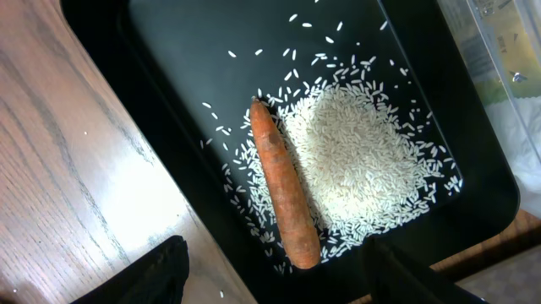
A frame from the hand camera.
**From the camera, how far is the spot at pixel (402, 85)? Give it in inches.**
8 inches

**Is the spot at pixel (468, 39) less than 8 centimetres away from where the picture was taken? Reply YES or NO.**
NO

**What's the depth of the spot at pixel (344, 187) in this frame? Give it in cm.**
21 centimetres

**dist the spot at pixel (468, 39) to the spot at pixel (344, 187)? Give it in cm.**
13 centimetres

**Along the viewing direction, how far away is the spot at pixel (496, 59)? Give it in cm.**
16 centimetres

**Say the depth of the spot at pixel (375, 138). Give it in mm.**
204 millimetres

